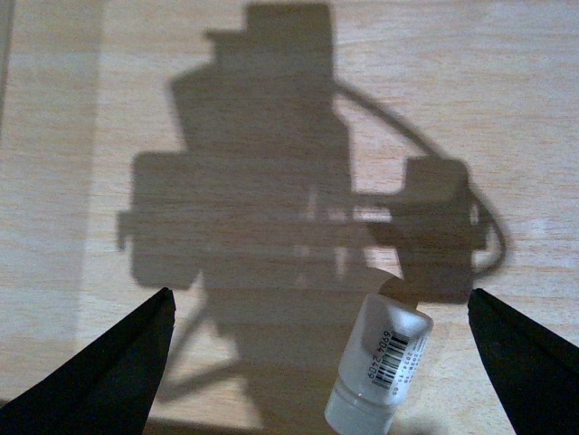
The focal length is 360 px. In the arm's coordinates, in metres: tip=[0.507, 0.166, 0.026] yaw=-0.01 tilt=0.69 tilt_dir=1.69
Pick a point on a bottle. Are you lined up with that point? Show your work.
Bottle: at (380, 363)
Where the gripper would land if it went straight down: (320, 294)
Offset right in the picture ≈ 0.020 m
Offset up in the picture ≈ -0.022 m
Picture right, in the arm's axes = (cos(yaw), sin(yaw)) = (cos(-0.01), sin(-0.01)) = (1.000, -0.010)
Picture up, in the arm's axes = (-sin(yaw), cos(yaw)) = (0.010, 1.000)
Move = offset right · picture right + offset up · picture up = 0.020 · (1.000, -0.010) + (-0.022) · (0.010, 1.000) = (0.020, -0.022) m
Target = tip + move = (0.507, 0.166) + (0.020, -0.022) = (0.527, 0.144) m
Distance to move = √(0.020² + (-0.022)²) = 0.030 m
Lined up (within 0.02 m)? 0.030 ≥ 0.02, so no
